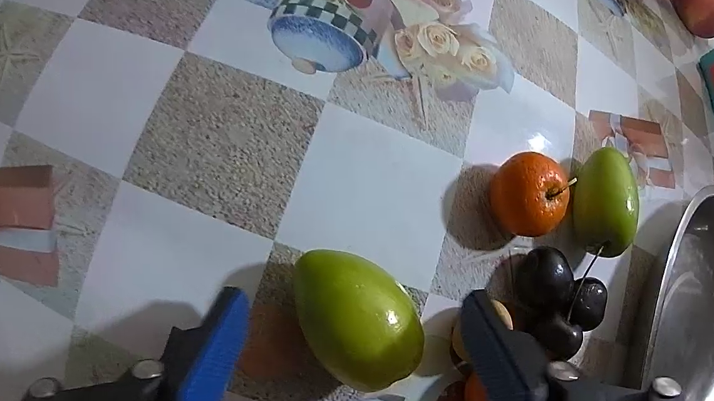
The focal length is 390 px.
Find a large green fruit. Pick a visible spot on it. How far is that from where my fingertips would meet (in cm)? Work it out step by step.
Where the fingertips would meet: pixel (350, 291), depth ~ 13.1 cm
Large green fruit: pixel (360, 322), depth ~ 11.1 cm
Forward = object depth - fingertip depth = 11.1 - 13.1 = -2.0 cm
Right of the fingertips ~ 0.3 cm
Down from the fingertips ~ 0.5 cm
Distance = sqrt(forward**2 + right**2 + down**2) = sqrt((-2.0)**2 + 0.3**2 + 0.5**2) = 2.1 cm
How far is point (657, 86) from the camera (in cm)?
22.8
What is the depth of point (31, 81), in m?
0.128
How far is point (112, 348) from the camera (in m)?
0.119
